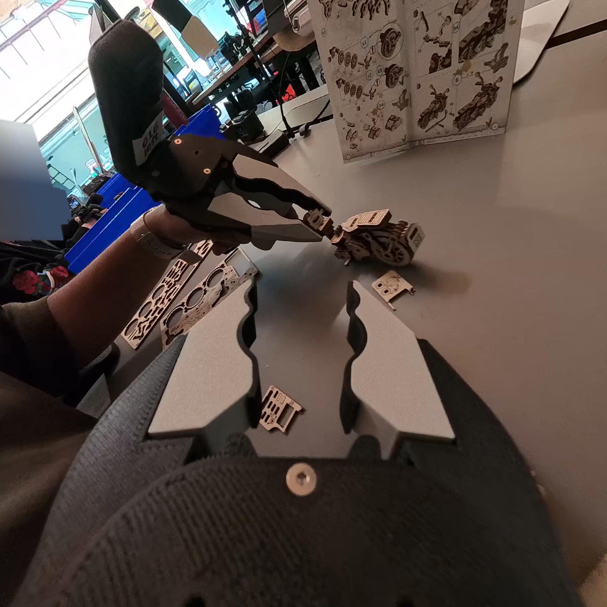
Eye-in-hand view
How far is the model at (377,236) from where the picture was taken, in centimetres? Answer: Maybe 19.4 centimetres.
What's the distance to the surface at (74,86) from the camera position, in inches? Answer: Around 168.3 inches.
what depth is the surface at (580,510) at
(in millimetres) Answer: 102 millimetres, roughly.
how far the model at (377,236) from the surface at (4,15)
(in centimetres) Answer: Around 686.6 centimetres, point to point.
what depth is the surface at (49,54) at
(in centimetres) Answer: Somewhere near 402.8 centimetres.
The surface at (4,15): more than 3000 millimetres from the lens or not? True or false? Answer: true
